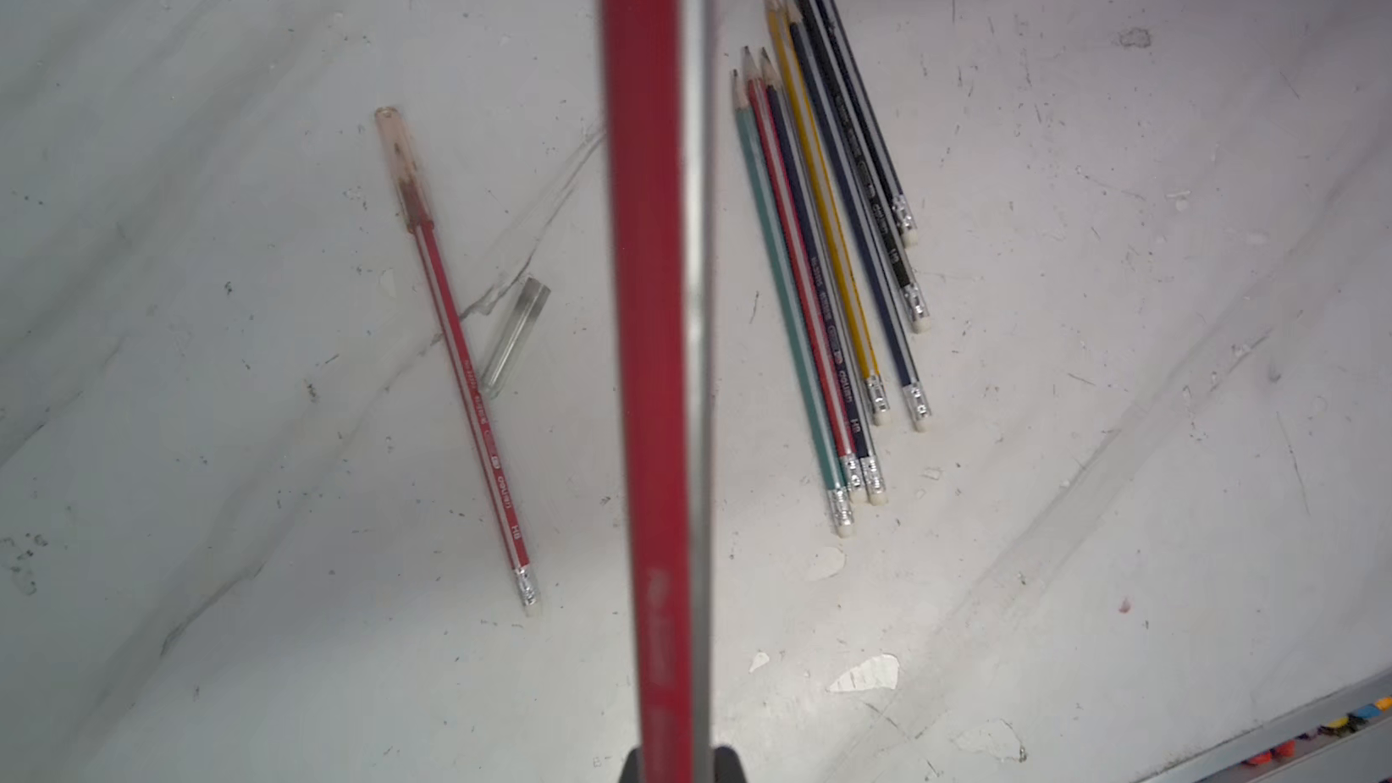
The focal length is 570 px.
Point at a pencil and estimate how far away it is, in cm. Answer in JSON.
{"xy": [393, 129], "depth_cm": 23.7}
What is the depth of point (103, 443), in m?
0.228
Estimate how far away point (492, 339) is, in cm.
23.5
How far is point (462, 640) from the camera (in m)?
0.230
